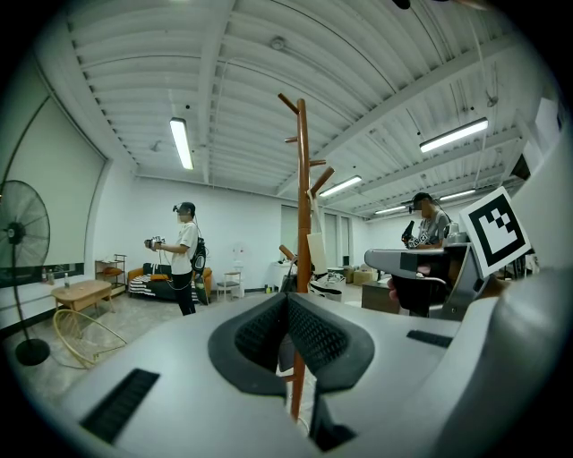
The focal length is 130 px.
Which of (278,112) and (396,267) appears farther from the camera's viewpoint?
(278,112)

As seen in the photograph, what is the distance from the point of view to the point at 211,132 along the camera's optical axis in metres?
2.071

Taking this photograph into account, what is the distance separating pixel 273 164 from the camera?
3.260 m

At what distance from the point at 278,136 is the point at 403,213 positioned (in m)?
6.025

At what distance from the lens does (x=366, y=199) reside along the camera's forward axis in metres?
5.061

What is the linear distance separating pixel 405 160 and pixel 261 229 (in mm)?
4688

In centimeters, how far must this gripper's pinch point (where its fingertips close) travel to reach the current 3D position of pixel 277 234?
471.4

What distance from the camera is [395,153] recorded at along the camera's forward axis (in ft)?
7.964

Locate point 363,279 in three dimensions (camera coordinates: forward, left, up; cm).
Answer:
(489.7, -311.5, -211.8)

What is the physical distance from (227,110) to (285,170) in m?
2.102

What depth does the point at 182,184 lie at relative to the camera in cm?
344.4

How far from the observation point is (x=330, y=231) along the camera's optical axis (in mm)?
6053

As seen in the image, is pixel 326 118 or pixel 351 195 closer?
pixel 326 118

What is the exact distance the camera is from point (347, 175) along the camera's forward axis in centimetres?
363.9

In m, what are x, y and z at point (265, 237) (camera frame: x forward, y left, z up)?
(4.572, 0.759, -0.331)

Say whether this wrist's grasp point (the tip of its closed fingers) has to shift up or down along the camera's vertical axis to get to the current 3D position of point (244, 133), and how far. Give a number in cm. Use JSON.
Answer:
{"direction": "up", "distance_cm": 185.3}

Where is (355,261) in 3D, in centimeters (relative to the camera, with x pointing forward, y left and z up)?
(588.6, -322.0, -160.1)

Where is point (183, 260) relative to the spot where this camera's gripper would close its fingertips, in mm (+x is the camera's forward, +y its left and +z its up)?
(1357, 1342, -372)

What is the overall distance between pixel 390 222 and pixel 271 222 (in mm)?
5460

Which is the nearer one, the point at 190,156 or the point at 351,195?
the point at 190,156

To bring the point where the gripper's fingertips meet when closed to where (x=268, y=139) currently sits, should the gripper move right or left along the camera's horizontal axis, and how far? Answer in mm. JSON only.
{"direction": "left", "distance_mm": 396}

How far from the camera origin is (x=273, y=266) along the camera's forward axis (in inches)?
179.28

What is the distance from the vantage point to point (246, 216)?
14.201ft

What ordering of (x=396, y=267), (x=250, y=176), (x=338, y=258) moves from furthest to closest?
1. (x=338, y=258)
2. (x=250, y=176)
3. (x=396, y=267)

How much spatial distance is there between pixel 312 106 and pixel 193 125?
2.098m

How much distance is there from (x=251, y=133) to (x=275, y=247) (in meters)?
3.536

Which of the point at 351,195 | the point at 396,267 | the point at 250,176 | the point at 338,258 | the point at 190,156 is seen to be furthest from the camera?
the point at 338,258
